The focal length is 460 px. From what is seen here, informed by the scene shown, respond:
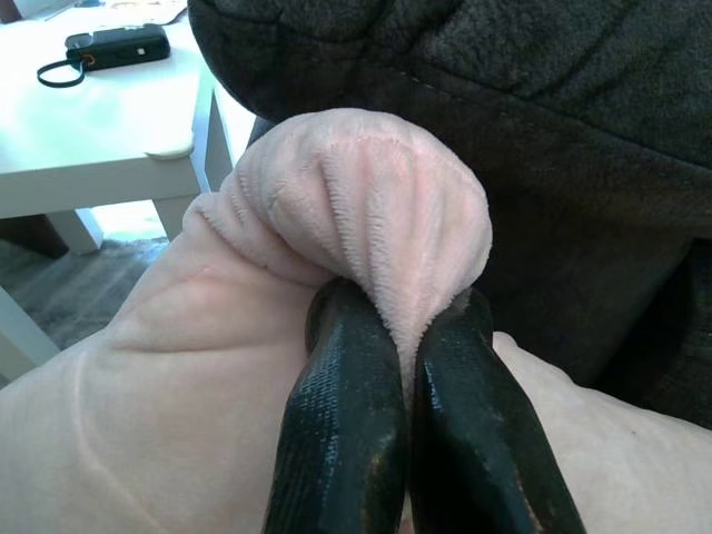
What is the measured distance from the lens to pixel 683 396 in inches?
10.16

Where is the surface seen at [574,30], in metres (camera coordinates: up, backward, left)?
(0.055, -0.105, -0.051)

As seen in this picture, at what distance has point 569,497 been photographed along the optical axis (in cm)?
5.5

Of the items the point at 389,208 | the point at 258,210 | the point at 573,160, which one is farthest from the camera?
the point at 573,160

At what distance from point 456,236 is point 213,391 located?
7.0 centimetres

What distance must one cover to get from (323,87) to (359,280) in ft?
0.23

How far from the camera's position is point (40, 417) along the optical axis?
0.384 ft

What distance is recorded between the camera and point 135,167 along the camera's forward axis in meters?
0.41

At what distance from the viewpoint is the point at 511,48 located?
0.11 metres

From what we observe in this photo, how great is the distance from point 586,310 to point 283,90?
17.7 centimetres

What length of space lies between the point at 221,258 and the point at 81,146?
395 millimetres

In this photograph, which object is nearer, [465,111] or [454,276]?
[454,276]

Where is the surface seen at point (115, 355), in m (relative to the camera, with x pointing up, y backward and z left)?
(-0.024, -0.119, 0.064)

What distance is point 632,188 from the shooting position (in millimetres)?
129

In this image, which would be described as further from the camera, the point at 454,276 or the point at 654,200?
the point at 654,200

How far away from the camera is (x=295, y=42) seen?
4.39 inches

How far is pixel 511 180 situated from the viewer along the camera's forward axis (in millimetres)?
135

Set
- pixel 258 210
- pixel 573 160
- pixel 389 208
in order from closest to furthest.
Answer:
pixel 389 208 < pixel 258 210 < pixel 573 160

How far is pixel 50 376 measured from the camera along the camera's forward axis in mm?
126

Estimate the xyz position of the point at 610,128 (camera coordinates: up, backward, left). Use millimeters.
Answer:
(35, -117, -66)

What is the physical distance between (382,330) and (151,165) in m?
0.41

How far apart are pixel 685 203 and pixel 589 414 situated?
71mm
